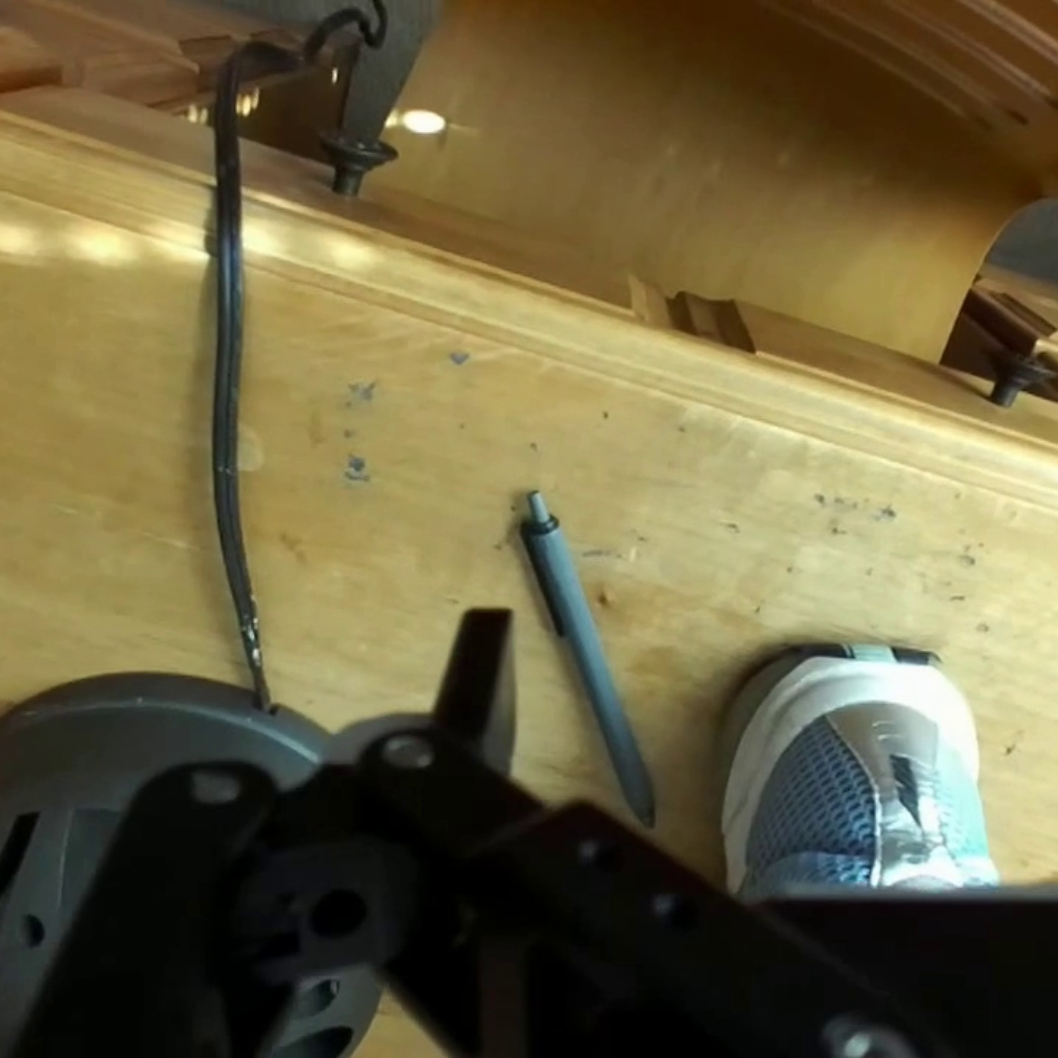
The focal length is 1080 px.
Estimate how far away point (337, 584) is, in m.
0.36
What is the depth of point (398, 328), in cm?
32.1
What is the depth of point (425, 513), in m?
0.35
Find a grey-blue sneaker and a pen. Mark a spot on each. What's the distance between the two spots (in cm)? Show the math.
Grey-blue sneaker: pixel (847, 732), depth ≈ 32.8 cm
Pen: pixel (540, 531), depth ≈ 34.5 cm
Offset across the image ≈ 11.2 cm
Depth offset = 34.5 - 32.8 = 1.7 cm
Straight-line distance = sqrt(offset across the image^2 + depth offset^2) = sqrt(11.2^2 + 1.7^2) = 11.3 cm
